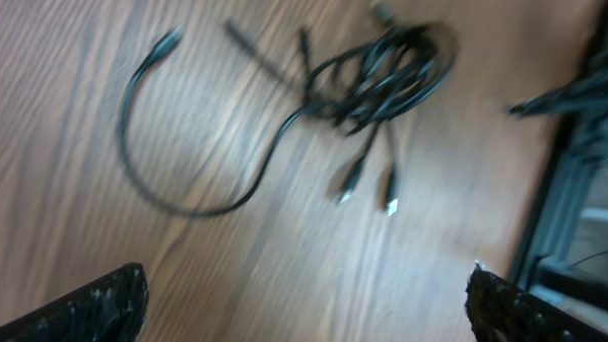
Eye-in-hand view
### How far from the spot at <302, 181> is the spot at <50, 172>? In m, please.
About 0.202 m, straight-line.

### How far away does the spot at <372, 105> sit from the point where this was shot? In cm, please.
Maybe 26.5 cm.

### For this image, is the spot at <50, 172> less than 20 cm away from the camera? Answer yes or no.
no

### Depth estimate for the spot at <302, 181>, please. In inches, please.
Roughly 12.2 in from the viewpoint.

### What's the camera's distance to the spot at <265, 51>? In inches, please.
Roughly 11.7 in.

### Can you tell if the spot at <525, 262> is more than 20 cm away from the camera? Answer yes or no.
yes

